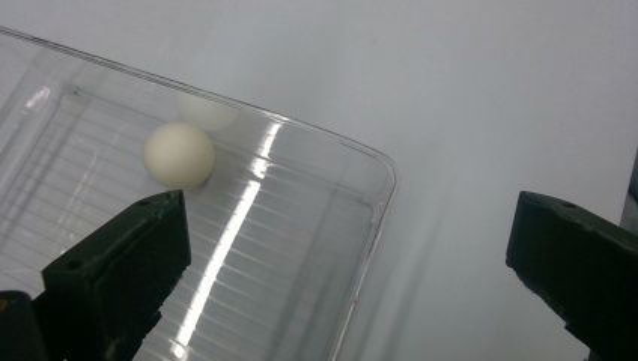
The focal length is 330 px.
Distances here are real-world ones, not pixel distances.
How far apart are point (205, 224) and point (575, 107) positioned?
25.1 cm

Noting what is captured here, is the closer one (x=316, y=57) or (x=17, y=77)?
(x=316, y=57)

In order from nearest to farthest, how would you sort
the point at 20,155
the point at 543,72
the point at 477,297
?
the point at 477,297 → the point at 543,72 → the point at 20,155

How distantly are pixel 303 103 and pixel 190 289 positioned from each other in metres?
0.144

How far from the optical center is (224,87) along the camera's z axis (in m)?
0.239

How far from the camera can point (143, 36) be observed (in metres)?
0.258

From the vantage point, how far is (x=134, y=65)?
25.3cm

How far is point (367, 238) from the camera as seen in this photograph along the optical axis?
20.3 centimetres

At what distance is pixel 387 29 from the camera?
9.24 inches

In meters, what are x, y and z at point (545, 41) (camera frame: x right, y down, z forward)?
(0.153, -0.095, 0.220)

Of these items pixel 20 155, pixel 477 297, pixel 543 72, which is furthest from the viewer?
pixel 20 155

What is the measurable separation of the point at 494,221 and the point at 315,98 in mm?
141

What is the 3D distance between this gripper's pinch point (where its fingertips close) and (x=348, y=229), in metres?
0.095

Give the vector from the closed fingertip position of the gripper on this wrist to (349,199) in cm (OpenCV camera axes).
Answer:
(1.0, 0.4, 9.7)

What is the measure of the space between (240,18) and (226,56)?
0.033 m

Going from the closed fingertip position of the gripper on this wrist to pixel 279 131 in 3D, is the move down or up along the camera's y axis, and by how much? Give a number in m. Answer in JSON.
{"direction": "up", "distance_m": 0.041}

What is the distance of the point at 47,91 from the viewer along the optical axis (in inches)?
10.06

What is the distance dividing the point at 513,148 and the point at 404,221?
8.4 cm

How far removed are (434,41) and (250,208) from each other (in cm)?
17.2

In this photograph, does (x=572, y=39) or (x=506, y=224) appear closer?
(x=506, y=224)

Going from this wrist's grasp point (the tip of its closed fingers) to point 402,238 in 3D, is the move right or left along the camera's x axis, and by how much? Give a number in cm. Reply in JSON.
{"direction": "right", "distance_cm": 4.2}

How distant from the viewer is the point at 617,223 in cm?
18.8

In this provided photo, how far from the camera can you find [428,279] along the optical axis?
0.641 ft

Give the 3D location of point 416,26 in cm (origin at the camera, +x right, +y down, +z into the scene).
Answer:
(6.9, -11.1, 23.3)

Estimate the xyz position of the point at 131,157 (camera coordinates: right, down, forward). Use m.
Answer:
(-0.134, -0.017, 0.233)

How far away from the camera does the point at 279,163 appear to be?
0.725ft
